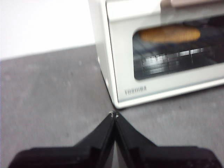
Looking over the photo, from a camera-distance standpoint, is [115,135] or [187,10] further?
[187,10]

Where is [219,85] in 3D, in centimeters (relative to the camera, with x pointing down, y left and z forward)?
(0.2, -23.3, 35.8)

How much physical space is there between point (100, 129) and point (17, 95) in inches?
15.76

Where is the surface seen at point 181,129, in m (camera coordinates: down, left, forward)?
(0.075, -0.112, 0.268)

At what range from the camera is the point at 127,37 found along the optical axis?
23.0 cm

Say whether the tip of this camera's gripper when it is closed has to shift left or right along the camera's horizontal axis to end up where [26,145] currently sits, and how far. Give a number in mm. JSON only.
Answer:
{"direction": "left", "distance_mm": 152}

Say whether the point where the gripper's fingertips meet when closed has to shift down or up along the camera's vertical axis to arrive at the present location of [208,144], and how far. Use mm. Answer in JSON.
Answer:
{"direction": "down", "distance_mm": 61}

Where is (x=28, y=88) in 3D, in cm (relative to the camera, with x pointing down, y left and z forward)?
(1.1, 23.9, 44.2)

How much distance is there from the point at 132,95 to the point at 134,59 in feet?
0.23

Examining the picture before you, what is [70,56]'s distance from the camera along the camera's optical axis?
0.62 m

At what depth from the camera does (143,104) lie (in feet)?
1.09

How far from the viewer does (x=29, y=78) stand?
495 mm

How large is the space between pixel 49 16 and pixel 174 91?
23.10 inches

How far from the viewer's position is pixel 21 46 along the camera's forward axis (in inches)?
26.76

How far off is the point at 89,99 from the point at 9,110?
0.18 metres

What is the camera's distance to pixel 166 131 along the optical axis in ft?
0.88

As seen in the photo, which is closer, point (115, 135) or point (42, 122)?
point (115, 135)

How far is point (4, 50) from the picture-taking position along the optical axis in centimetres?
67.5

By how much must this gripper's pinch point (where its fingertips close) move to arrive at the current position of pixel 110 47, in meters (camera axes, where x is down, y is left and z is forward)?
(-0.083, 0.008, 0.108)

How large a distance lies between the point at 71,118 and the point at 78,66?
0.25 m

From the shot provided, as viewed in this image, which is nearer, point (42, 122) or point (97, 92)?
point (42, 122)

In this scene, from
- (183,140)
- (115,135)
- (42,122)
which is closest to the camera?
(115,135)

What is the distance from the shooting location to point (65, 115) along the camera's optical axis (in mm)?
329

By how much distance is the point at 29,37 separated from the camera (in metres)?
0.67

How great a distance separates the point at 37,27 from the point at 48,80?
31.8 centimetres

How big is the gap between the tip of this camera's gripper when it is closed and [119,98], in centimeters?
16.7

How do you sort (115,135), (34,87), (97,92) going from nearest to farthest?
(115,135) → (97,92) → (34,87)
